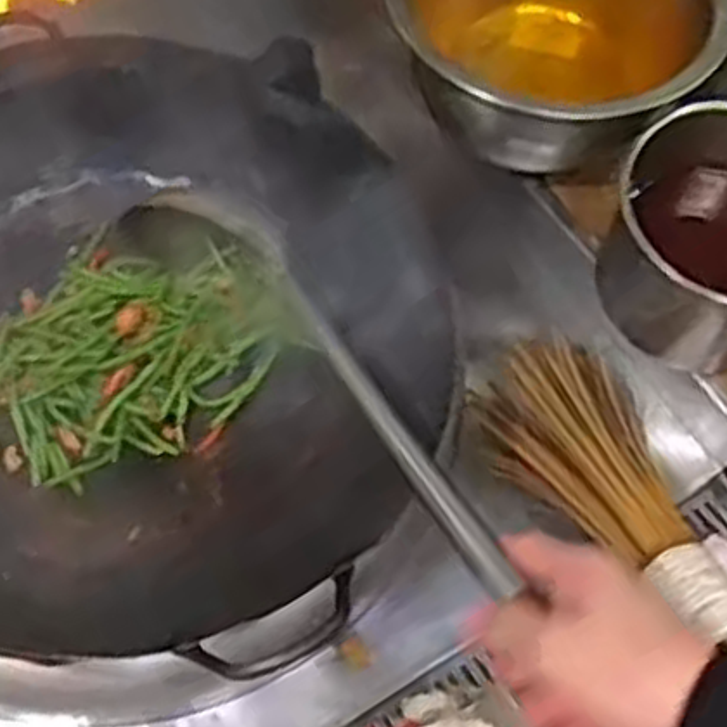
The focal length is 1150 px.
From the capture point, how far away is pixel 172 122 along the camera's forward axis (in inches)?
33.44

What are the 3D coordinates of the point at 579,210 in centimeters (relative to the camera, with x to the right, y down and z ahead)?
(17.9, -12.7, 96.5)

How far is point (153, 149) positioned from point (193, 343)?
0.15 meters

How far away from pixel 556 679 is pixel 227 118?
50.2 centimetres

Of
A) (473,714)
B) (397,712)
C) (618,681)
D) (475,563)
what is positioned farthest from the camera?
(397,712)

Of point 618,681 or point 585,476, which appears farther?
point 585,476

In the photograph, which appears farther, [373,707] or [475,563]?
[373,707]

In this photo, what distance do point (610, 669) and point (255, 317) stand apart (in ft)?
1.41

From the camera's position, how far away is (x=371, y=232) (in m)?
0.76

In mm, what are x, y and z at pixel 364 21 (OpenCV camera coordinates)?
(0, -304, 1030)

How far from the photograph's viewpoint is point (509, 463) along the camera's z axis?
34.42 inches

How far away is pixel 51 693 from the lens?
0.77 metres

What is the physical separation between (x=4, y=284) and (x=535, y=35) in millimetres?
483

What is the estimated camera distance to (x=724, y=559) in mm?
805

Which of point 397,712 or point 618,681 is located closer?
point 618,681

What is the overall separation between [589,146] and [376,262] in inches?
11.81

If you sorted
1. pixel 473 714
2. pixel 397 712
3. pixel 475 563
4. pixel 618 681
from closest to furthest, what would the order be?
pixel 618 681
pixel 475 563
pixel 473 714
pixel 397 712

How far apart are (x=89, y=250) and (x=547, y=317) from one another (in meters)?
0.39

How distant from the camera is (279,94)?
2.805 ft

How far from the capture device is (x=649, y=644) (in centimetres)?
50.1

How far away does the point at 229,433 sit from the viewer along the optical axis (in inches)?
32.99

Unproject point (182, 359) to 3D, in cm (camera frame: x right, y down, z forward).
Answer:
(-13.2, -0.3, 83.6)

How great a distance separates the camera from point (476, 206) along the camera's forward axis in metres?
1.06
